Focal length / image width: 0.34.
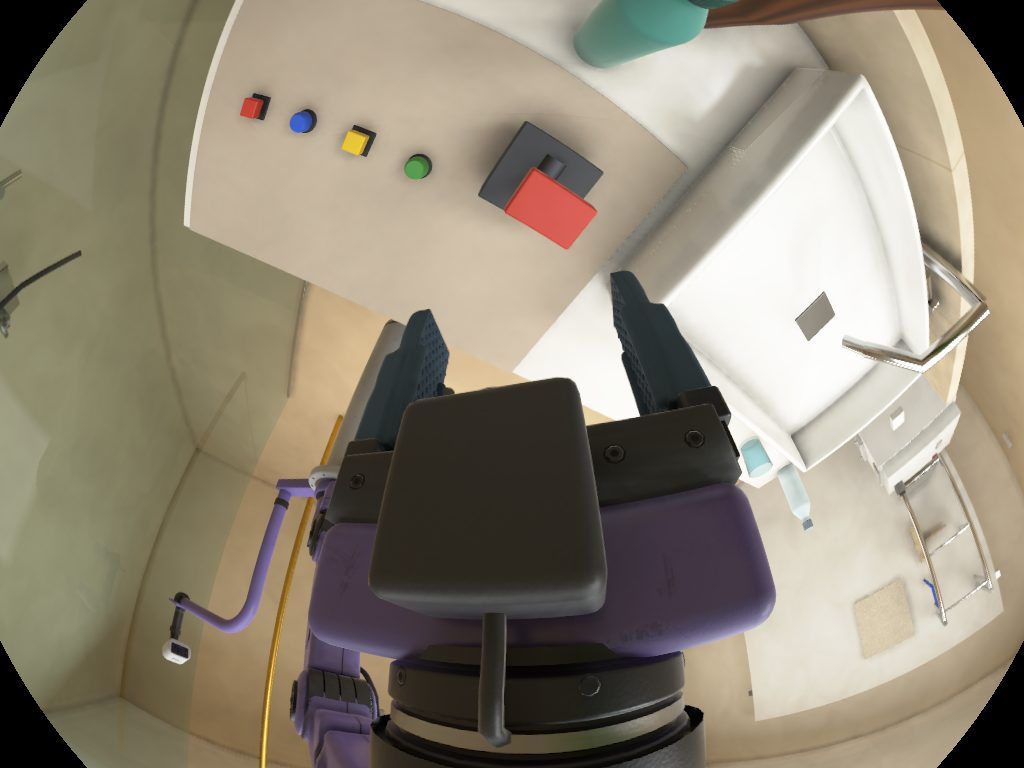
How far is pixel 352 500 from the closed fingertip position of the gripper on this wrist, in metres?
0.110

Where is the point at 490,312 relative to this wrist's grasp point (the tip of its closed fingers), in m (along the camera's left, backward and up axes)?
(0.035, -0.319, 0.068)

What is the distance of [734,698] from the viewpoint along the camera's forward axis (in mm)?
1661

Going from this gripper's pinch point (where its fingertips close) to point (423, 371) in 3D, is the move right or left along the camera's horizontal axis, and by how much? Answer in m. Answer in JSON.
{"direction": "left", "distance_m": 0.040}

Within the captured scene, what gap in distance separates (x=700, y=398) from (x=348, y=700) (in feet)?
1.004

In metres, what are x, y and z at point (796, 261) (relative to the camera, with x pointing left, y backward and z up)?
(-0.432, -0.375, 0.186)

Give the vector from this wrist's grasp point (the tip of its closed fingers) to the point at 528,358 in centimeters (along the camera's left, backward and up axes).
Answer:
(-2.0, -38.4, 0.8)

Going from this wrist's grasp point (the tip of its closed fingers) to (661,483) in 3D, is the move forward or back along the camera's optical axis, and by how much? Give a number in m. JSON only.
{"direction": "back", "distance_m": 0.095}

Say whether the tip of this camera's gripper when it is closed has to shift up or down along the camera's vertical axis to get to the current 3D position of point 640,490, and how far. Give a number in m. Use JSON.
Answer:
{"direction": "down", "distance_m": 0.052}

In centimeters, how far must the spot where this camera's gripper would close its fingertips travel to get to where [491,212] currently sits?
27.8

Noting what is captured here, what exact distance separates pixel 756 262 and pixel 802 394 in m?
0.407

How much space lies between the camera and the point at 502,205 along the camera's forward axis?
310 millimetres

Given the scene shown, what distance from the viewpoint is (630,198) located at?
0.354 metres

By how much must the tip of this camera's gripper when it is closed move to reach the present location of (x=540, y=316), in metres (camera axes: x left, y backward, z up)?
(-0.035, -0.324, 0.063)

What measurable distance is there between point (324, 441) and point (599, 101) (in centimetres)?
248.5

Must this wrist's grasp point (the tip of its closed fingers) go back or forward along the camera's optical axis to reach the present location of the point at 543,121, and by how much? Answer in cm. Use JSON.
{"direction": "forward", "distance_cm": 14.0}

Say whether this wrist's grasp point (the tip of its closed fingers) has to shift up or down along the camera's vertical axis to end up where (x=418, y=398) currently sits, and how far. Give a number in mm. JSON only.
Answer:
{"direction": "down", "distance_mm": 37}

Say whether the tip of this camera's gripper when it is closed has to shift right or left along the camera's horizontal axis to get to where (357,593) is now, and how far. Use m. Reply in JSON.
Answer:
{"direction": "left", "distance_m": 0.037}

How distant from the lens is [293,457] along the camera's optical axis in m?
2.370

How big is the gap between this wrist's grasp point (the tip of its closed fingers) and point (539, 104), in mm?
293
